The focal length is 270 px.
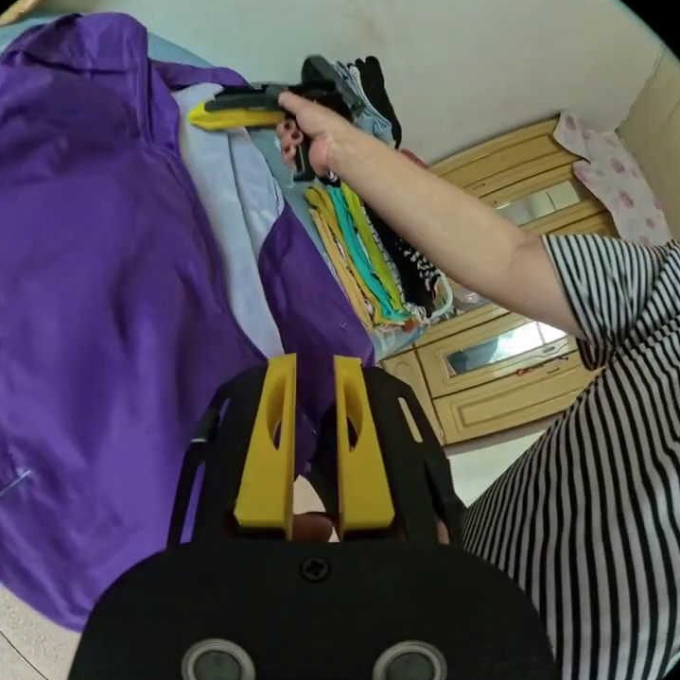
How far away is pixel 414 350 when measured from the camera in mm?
2134

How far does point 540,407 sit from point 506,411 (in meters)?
0.299

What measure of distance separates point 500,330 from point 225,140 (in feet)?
6.855

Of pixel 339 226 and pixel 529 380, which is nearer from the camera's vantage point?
pixel 339 226

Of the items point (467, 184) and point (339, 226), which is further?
point (467, 184)

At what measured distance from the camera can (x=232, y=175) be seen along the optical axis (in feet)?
1.279

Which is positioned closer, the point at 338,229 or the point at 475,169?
the point at 338,229

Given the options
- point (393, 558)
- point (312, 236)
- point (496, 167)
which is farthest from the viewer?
point (496, 167)

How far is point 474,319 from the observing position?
1942mm

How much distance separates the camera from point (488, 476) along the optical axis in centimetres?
179.3

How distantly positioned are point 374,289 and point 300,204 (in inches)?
12.59

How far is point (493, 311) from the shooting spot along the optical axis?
1.873m

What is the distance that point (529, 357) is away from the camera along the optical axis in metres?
1.791

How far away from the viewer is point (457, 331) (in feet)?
6.570

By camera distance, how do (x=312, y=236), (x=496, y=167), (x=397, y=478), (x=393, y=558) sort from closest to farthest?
(x=393, y=558) → (x=397, y=478) → (x=312, y=236) → (x=496, y=167)

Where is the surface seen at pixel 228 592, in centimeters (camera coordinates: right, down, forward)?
(-2.2, 5.0, 3.4)

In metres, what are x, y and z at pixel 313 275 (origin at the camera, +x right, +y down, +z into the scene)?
(-0.052, -0.130, 0.525)

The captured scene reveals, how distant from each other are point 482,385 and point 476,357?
0.232 metres

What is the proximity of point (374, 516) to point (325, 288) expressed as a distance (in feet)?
1.667

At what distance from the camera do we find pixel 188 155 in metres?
0.333

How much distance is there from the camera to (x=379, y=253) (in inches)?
27.64

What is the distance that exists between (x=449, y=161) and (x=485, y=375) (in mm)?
1735

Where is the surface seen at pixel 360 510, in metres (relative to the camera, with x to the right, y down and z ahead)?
(0.006, 0.044, 0.060)
